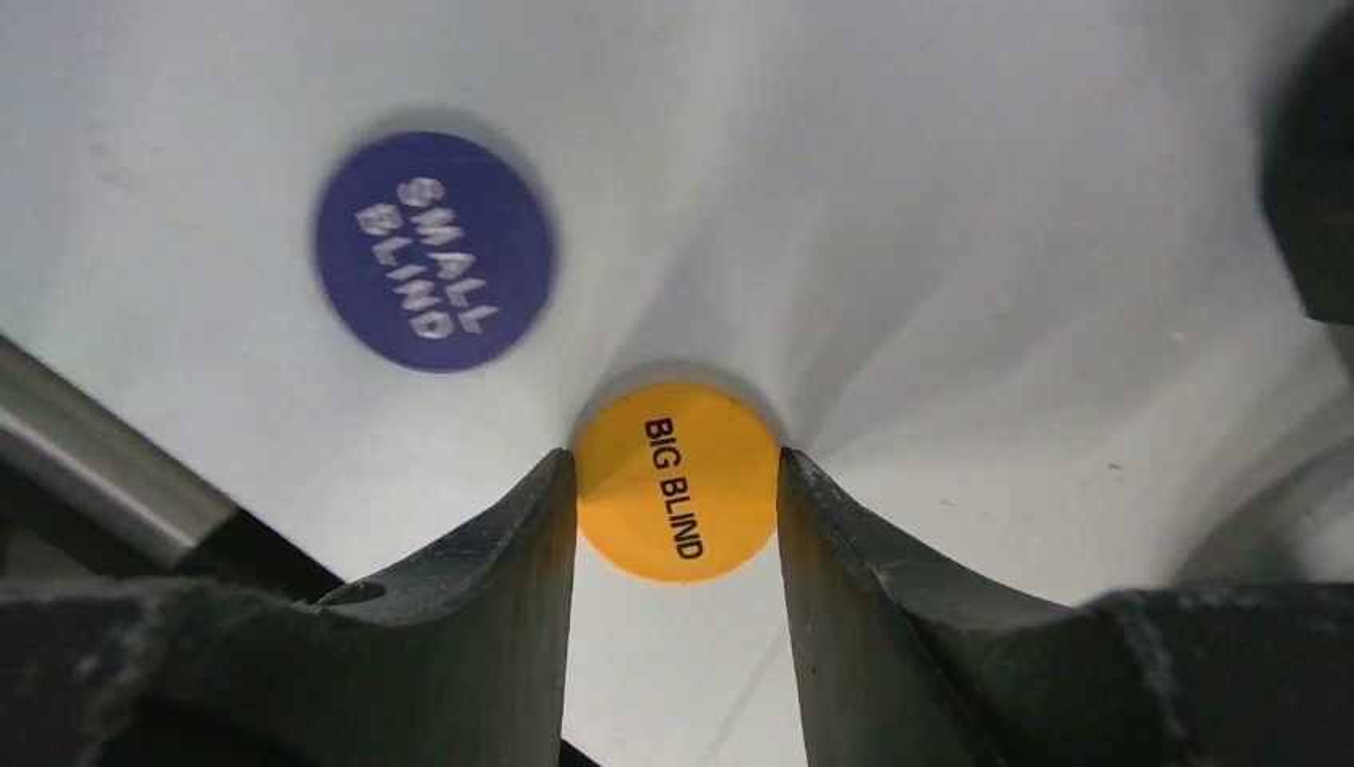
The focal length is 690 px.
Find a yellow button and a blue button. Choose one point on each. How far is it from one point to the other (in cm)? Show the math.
Yellow button: at (674, 454), depth ≈ 14.5 cm
Blue button: at (435, 248), depth ≈ 13.5 cm
Offset in the image plane ≈ 6.3 cm
Depth offset = 14.5 - 13.5 = 1.0 cm
Distance = sqrt(offset in the image plane^2 + depth offset^2) = sqrt(6.3^2 + 1.0^2) = 6.4 cm
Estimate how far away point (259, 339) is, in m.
0.14
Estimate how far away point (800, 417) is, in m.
0.15
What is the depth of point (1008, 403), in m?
0.15
